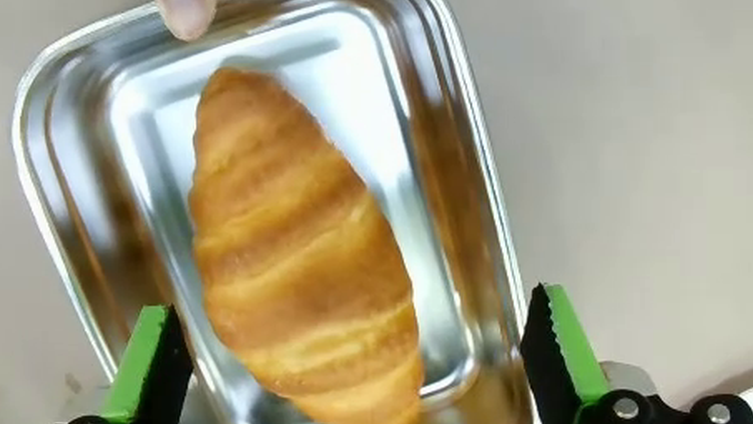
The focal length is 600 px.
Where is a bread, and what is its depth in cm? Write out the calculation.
Location: (305, 251)
Edge pixels: (199, 274), (394, 237)
Size in the image = sqrt((394 - 199)**2 + (274 - 237)**2) = 198 px
Actual size ~ 6.3 cm
Depth = focal length * actual size / size in the image = 600 * 6.3 / 198 = 19.1 cm
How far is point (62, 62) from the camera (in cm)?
15.9
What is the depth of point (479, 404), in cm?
21.5
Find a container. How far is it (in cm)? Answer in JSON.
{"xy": [67, 100], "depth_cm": 17.5}
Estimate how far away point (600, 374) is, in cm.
9.9
